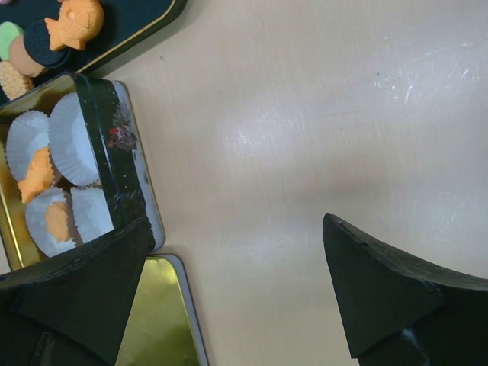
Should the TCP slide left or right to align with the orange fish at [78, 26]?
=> left
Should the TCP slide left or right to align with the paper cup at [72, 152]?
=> left
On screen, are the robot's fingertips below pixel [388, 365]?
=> no
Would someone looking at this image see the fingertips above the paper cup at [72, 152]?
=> no
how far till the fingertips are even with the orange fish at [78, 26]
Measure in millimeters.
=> around 203 mm
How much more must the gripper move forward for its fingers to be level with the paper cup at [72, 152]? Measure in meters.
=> around 0.148 m
